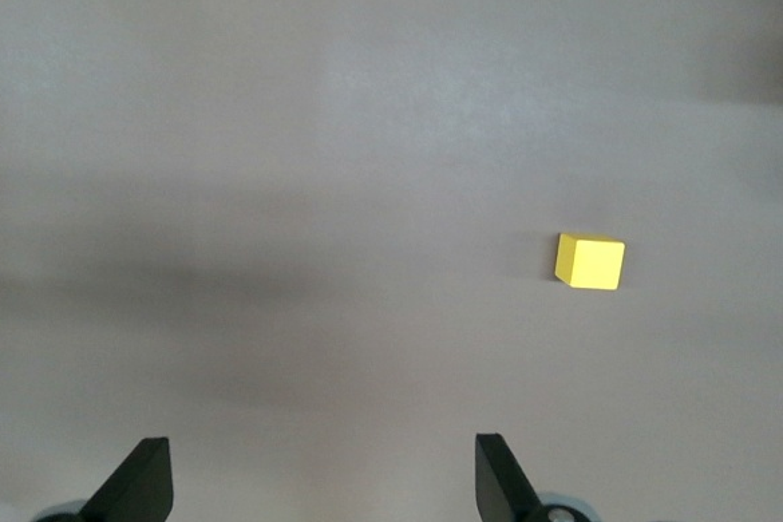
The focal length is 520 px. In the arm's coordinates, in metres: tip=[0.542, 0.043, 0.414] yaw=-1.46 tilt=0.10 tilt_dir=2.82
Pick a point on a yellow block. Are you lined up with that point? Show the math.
Yellow block: pixel (588, 257)
Where the gripper would land: (360, 232)
Gap right in the image ≈ 0.235 m
Gap up in the image ≈ -0.020 m
Image right, in the arm's axes = (cos(yaw), sin(yaw)) = (cos(-1.46), sin(-1.46)) = (0.111, -0.994)
Image up, in the arm's axes = (-sin(yaw), cos(yaw)) = (0.994, 0.111)
Move = gap right · image right + gap up · image up = 0.235 · (0.111, -0.994) + (-0.020) · (0.994, 0.111) = (0.006, -0.236) m
Goal = tip + move = (0.542, 0.043) + (0.006, -0.236) = (0.548, -0.193) m
Length of the move = √(0.006² + (-0.236)²) = 0.236 m
Lined up (within 0.02 m)? 0.236 ≥ 0.02, so no
